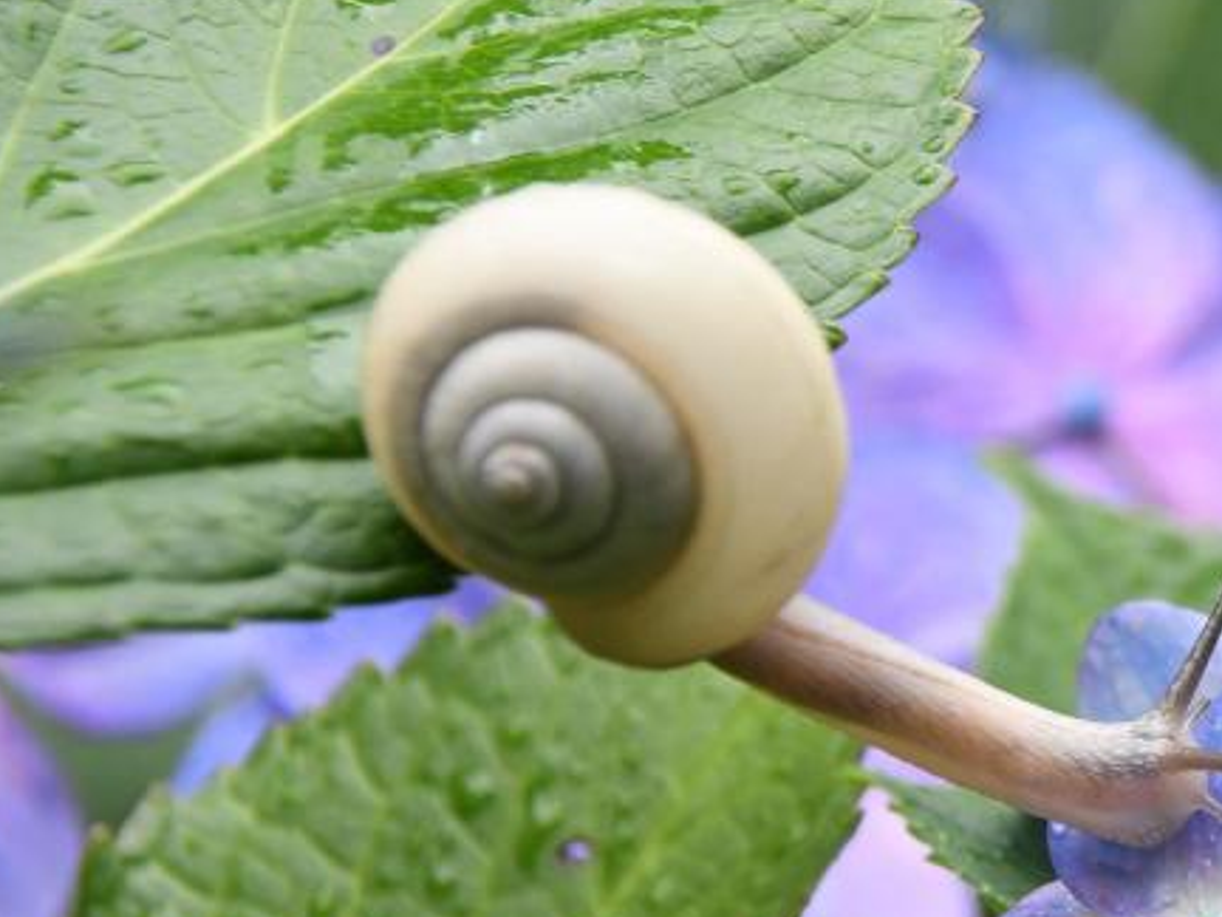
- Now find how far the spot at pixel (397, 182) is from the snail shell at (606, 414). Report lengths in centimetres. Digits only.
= 1.8
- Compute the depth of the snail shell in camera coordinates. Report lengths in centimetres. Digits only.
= 18.8
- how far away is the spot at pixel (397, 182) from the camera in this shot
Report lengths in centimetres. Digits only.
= 19.9
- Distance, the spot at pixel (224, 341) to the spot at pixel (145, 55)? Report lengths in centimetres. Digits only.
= 1.5
